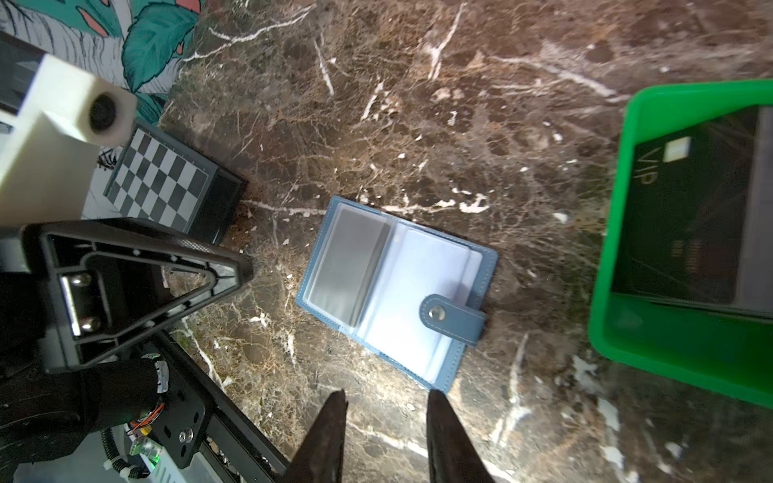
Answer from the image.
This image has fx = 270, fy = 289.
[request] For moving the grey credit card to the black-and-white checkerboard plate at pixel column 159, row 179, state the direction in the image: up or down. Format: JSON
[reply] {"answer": "up"}
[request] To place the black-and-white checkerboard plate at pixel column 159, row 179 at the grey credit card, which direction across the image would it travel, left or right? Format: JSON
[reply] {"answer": "right"}
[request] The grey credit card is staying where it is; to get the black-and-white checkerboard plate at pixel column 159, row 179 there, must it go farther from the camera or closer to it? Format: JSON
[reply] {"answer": "closer"}
